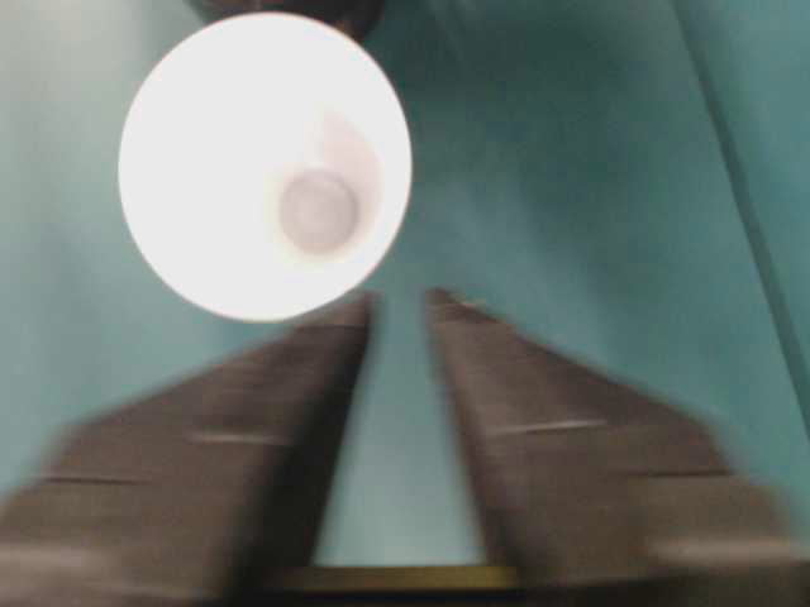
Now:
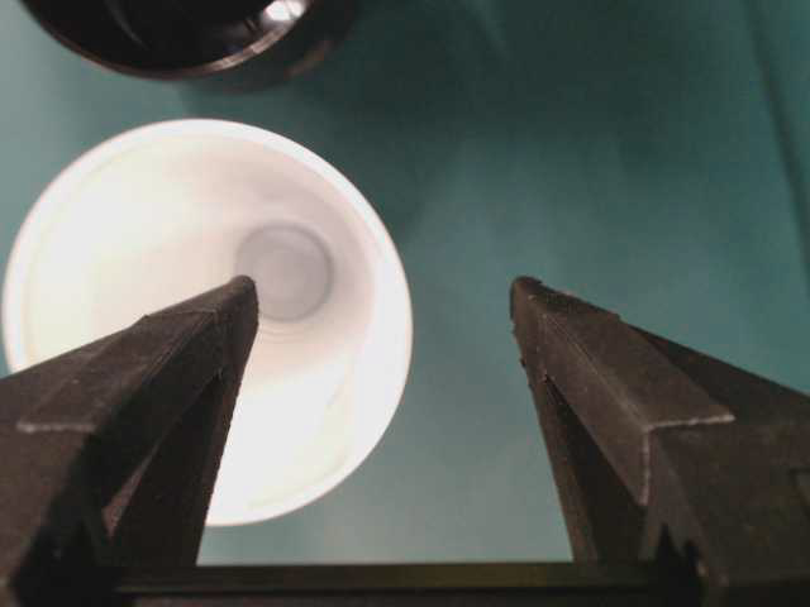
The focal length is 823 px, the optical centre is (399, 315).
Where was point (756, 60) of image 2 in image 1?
[685, 46]
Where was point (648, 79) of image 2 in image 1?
[603, 61]
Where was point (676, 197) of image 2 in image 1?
[630, 150]
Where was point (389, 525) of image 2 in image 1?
[398, 429]
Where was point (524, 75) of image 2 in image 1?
[507, 60]
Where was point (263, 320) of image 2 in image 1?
[299, 248]
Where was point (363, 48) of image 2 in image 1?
[385, 43]
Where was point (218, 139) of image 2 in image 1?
[276, 36]
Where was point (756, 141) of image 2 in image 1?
[690, 105]
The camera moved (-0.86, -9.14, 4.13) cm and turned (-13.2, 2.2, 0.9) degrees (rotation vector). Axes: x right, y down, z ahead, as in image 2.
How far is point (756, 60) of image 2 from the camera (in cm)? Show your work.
Match in image 1: (685, 46)
Lens distortion: small
Corrected for the turn = (685, 46) rotated by (13.2, -2.2, -0.9) degrees = (673, -185)
Shift in y = -185 - 60 = -245 px
Pixels from centre = -185 - 315 = -500 px
Depth = (focal length * move down - pixels from centre * move ahead) / shift = (823 * (-9.14) - (-500) * 4.13) / (-245) = (-7522.22 - (-2065)) / (-245) = -5457.22 / (-245) = 22.3 cm
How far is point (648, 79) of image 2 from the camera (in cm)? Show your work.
Match in image 1: (603, 61)
Lens distortion: small
Corrected for the turn = (603, 61) rotated by (13.2, -2.2, -0.9) degrees = (584, -167)
Shift in y = -167 - 79 = -246 px
Pixels from centre = -167 - 315 = -482 px
Depth = (focal length * move down - pixels from centre * move ahead) / shift = (823 * (-9.14) - (-482) * 4.13) / (-246) = (-7522.22 - (-1990.66)) / (-246) = -5531.56 / (-246) = 22.5 cm
